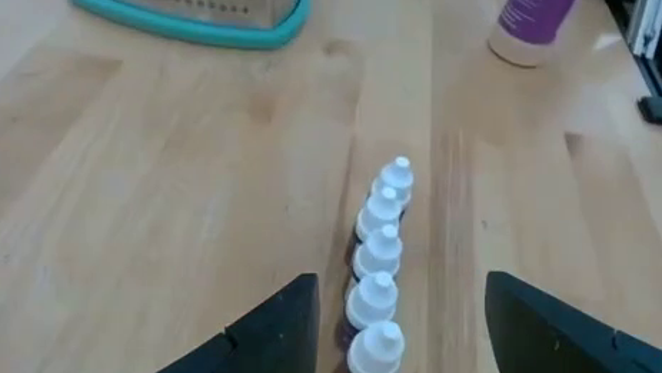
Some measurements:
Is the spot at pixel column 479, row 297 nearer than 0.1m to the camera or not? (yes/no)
no

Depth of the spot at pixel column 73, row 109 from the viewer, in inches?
9.8in

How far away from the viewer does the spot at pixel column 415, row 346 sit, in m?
0.191m

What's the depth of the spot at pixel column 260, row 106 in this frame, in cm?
27.4cm

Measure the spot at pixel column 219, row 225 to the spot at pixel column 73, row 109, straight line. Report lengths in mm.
105mm

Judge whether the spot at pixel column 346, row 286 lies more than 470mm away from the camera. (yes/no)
no

